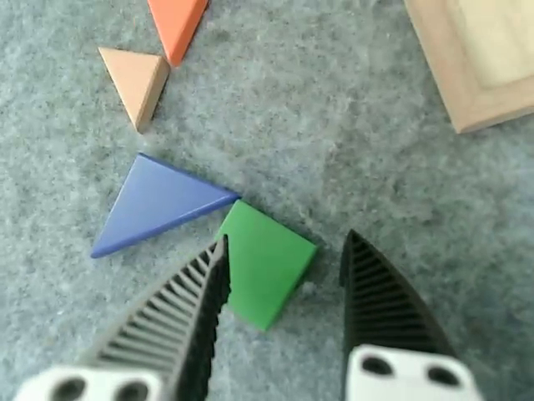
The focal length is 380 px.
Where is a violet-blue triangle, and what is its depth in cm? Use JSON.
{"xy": [158, 201], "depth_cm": 14.7}
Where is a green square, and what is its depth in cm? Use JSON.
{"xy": [262, 262], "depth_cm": 13.1}
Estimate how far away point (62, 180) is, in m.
0.169
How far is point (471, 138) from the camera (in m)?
0.129
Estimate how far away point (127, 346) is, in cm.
8.4
